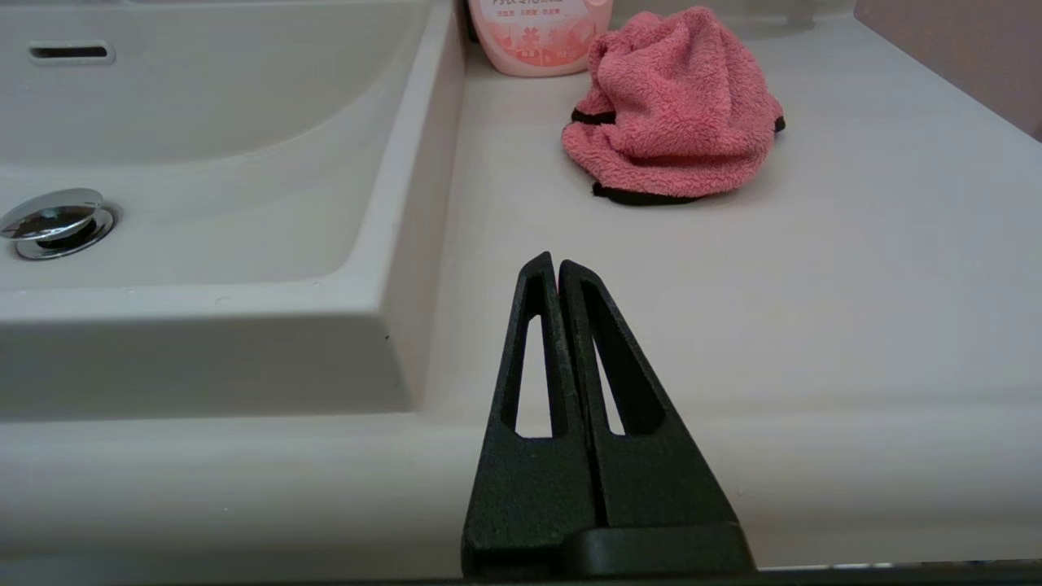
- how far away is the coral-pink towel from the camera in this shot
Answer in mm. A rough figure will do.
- Around 283 mm.
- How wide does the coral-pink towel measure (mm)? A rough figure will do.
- Looks like 121 mm.
